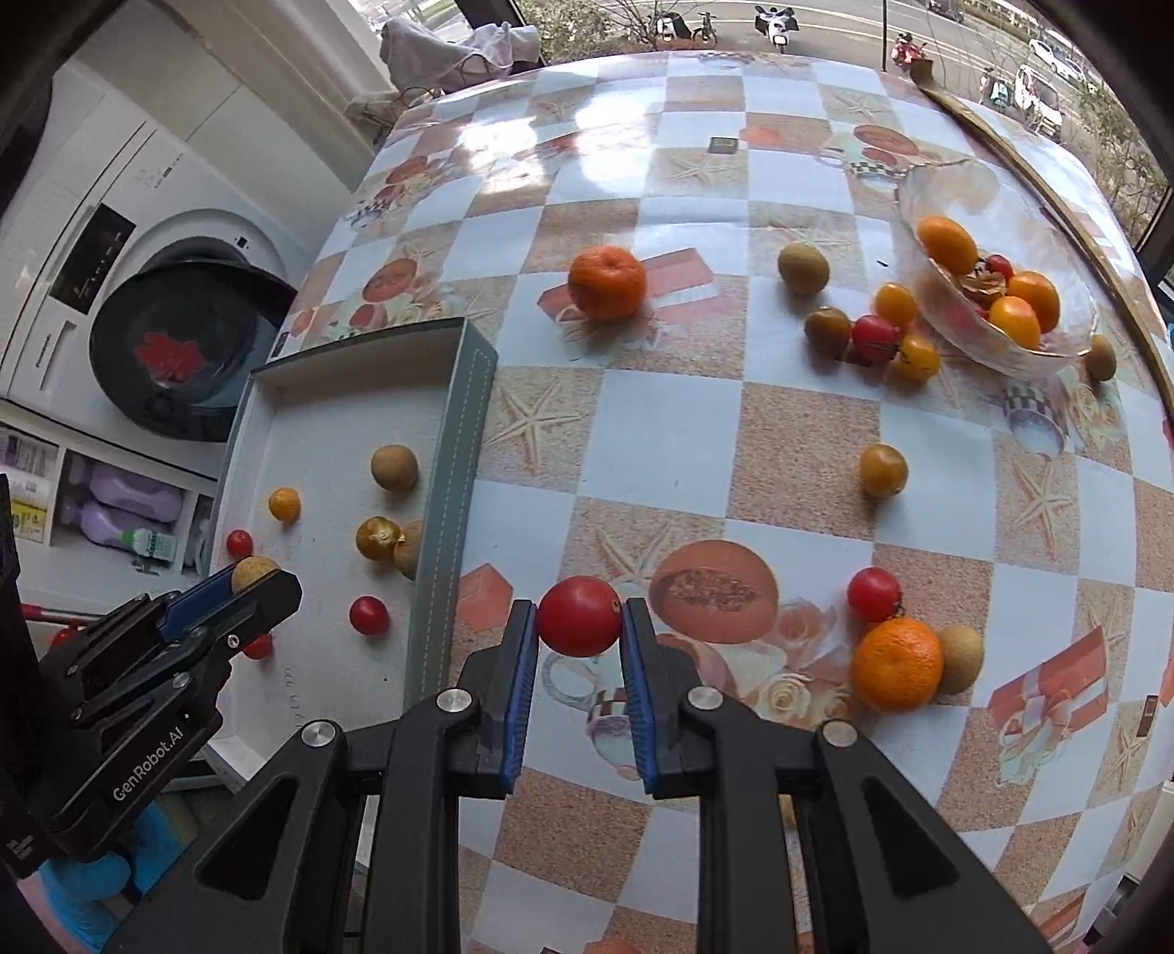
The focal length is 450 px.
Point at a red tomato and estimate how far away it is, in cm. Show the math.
Pixel: (577, 621)
Edge pixels: (578, 576), (578, 656)
Apparent span = 656 - 576 = 80 px
Real span ≈ 2.1 cm
Depth = focal length · real span / apparent span = 450 · 2.1 / 80 = 11.8 cm
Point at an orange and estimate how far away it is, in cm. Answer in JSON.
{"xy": [899, 664], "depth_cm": 11.8}
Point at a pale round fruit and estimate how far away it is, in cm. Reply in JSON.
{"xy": [393, 465], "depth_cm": 21.1}
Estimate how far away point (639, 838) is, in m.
0.156
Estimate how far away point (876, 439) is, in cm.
16.4
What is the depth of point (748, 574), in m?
0.171
